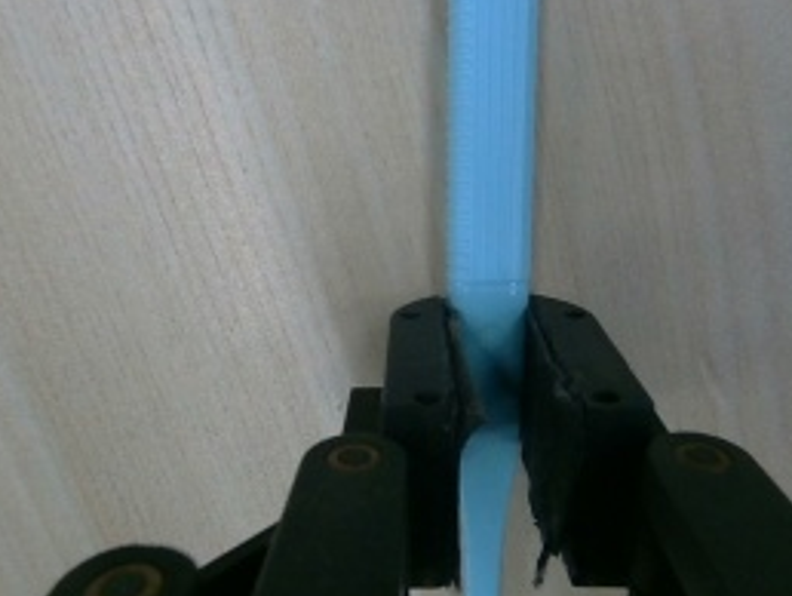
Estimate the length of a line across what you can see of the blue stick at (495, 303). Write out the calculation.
True span ~ 1.0 cm
Edge pixels: (450, 302), (527, 304)
Apparent span = sqrt((527 - 450)**2 + (304 - 302)**2) = 77 px
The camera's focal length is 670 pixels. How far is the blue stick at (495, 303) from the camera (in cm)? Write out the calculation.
Depth = focal length * true span / apparent span = 670 * 1.0 / 77 = 8.7 cm
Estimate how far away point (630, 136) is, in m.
0.104
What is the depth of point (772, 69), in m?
0.103
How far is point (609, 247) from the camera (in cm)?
10.8
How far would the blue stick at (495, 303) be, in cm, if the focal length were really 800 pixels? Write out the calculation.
Depth = focal length * true span / apparent span = 800 * 1.0 / 77 = 10.4 cm
